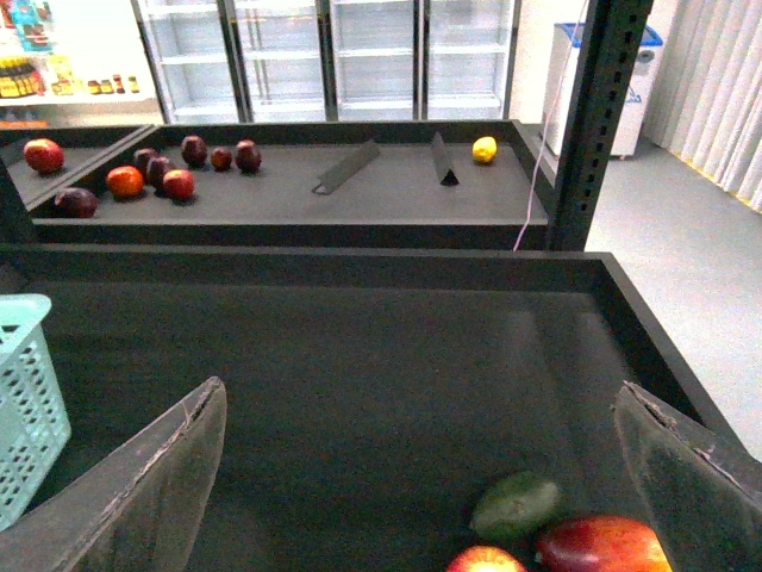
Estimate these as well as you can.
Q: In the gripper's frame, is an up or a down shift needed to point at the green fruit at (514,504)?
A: In gripper coordinates, the vertical direction toward the green fruit at (514,504) is down.
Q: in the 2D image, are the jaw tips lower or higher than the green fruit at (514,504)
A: The jaw tips are higher in the 2D image.
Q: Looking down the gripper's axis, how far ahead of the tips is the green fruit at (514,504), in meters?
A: The approach-axis offset between the TCP and the green fruit at (514,504) is 0.219m.
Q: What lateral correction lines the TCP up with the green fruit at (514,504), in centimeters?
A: The lateral shift required before the jaws line up with the green fruit at (514,504) is 12.2cm to the right.
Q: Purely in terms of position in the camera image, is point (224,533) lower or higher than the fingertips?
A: In the camera image, point (224,533) appears lower than the fingertips.
